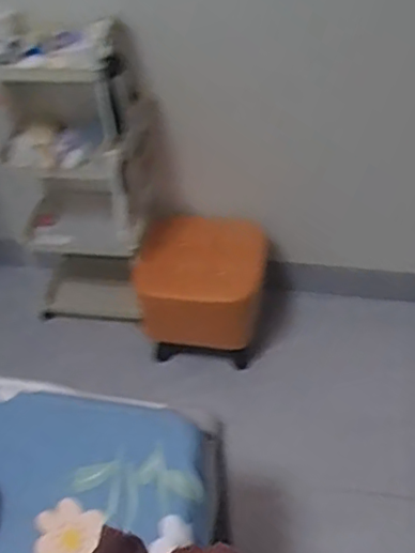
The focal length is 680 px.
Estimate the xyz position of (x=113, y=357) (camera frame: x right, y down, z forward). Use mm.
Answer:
(-248, 215, 1770)

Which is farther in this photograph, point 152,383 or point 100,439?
point 152,383

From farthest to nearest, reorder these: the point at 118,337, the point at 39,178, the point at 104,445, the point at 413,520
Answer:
1. the point at 118,337
2. the point at 39,178
3. the point at 413,520
4. the point at 104,445

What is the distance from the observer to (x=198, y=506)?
3.041ft

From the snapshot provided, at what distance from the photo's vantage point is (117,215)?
5.041 ft

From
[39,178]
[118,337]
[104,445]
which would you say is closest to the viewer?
[104,445]

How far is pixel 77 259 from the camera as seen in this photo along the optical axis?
1881mm

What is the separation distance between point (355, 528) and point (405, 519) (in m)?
0.105

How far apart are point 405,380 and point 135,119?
0.950 metres

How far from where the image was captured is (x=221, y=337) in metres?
1.705

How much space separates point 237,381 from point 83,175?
2.158 feet

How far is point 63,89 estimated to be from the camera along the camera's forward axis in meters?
1.357

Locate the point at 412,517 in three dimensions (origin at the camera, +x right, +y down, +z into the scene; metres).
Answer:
(0.407, 0.478, 1.322)

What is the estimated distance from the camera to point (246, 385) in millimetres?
1776

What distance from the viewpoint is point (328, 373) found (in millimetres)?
1799

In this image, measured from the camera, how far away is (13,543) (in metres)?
0.883

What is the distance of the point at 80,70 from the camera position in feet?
4.358

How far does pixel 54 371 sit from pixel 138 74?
822 millimetres

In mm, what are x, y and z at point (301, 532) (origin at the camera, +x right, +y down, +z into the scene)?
(203, 553, 1431)

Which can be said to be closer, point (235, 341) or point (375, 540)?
point (375, 540)

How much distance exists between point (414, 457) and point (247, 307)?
21.74 inches

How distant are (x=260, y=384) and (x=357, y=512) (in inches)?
18.79

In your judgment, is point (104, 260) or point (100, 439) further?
point (104, 260)
